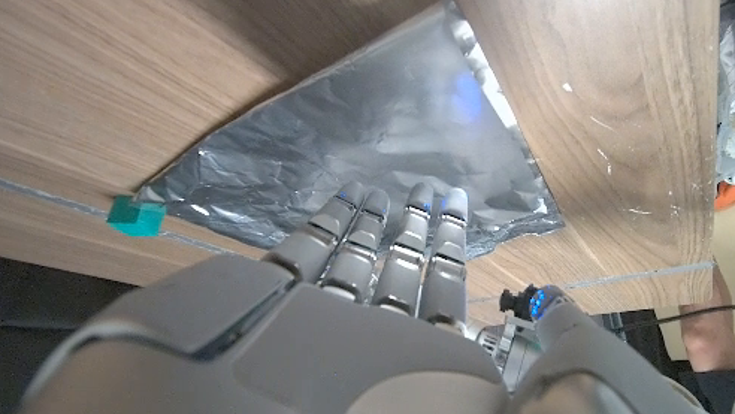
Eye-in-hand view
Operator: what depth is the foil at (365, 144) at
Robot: 22.3 centimetres
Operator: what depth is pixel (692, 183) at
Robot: 23.2 centimetres
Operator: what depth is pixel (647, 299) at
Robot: 50.7 centimetres
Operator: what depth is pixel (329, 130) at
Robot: 21.7 centimetres
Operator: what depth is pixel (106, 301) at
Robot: 54.9 centimetres
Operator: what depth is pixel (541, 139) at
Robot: 21.2 centimetres
